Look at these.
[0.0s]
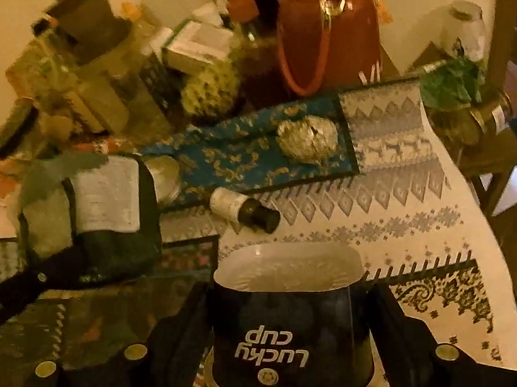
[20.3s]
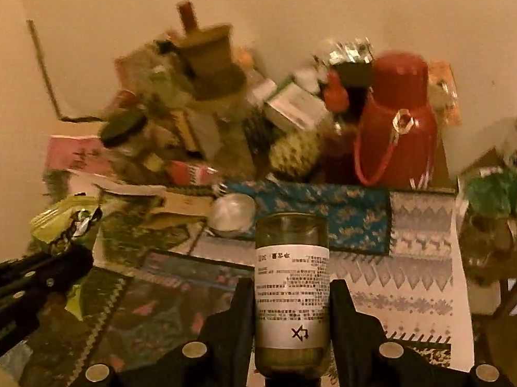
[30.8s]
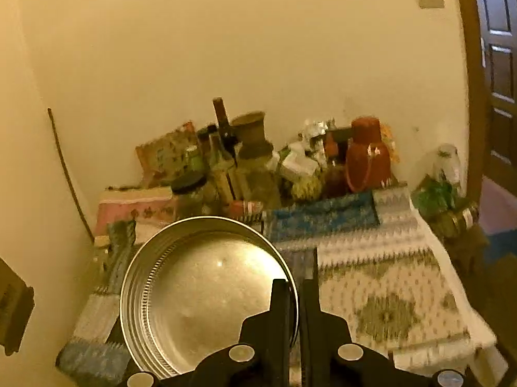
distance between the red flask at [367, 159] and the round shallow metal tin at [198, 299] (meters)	0.568
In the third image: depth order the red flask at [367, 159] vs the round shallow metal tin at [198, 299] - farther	red flask
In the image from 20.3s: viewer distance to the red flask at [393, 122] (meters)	0.327
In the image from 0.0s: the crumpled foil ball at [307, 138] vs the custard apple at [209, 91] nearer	crumpled foil ball
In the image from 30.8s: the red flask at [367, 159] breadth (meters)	0.097
